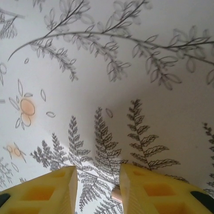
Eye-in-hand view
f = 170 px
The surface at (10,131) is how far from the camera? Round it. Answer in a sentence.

Judging by eye, the surface at (10,131) is 13 centimetres from the camera.

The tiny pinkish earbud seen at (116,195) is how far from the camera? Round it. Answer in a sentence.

Judging by eye, the tiny pinkish earbud seen at (116,195) is 10 centimetres from the camera.

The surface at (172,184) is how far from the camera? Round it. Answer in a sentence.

Judging by eye, the surface at (172,184) is 7 centimetres from the camera.

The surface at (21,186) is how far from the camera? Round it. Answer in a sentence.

Judging by eye, the surface at (21,186) is 7 centimetres from the camera.

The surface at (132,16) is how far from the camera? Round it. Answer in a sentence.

Judging by eye, the surface at (132,16) is 7 centimetres from the camera.

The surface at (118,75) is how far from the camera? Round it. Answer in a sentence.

Judging by eye, the surface at (118,75) is 8 centimetres from the camera.

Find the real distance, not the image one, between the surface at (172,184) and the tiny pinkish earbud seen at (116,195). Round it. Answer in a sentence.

Between the surface at (172,184) and the tiny pinkish earbud seen at (116,195), the distance is 4 centimetres.

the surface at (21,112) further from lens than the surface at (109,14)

Yep.

